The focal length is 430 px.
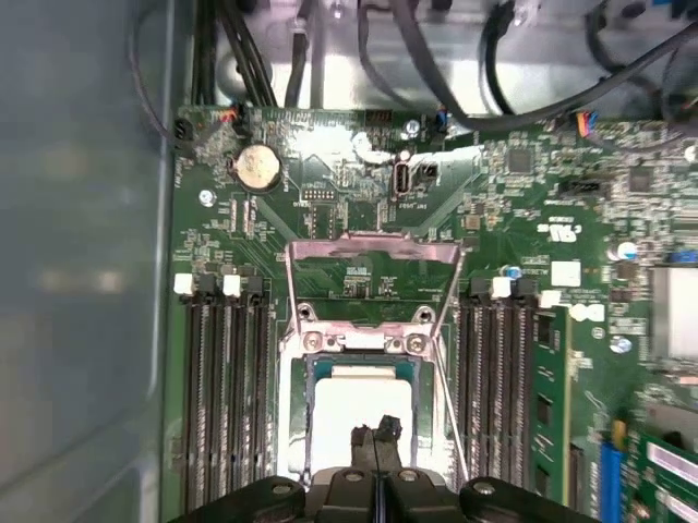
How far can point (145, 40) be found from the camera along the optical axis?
0.175 m

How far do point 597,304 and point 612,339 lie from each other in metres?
0.018

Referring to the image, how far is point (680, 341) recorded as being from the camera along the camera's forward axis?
0.194 m

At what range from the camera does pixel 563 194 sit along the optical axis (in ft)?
0.672

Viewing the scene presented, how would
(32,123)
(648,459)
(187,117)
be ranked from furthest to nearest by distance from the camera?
(187,117) > (648,459) > (32,123)

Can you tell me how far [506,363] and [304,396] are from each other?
0.308 ft

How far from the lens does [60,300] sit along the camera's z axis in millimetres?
127

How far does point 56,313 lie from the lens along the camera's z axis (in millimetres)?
125

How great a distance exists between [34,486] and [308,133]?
0.166 meters

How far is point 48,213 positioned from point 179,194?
0.083 m

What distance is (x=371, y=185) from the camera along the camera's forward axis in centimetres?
20.4

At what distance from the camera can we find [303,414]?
0.650 ft

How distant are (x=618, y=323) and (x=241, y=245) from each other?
18.2cm

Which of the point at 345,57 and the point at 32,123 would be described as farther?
the point at 345,57

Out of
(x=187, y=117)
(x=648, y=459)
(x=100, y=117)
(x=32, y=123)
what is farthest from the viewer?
(x=187, y=117)

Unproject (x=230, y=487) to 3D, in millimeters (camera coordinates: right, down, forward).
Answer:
(-53, 101, 196)

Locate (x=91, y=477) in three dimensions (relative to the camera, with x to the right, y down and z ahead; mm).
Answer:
(-88, 72, 146)

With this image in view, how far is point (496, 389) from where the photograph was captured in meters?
0.199

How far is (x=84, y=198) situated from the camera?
138mm

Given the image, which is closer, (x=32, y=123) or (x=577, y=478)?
(x=32, y=123)

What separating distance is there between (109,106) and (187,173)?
0.054 metres

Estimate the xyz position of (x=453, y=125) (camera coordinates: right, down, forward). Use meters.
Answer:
(0.050, -0.068, 0.206)
